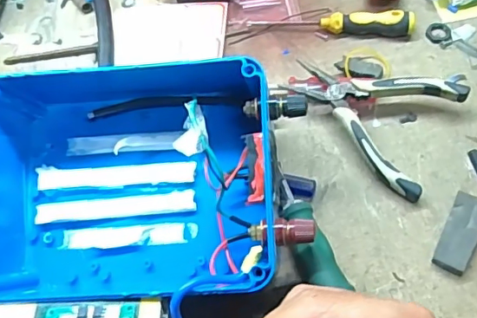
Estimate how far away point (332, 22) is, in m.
0.473
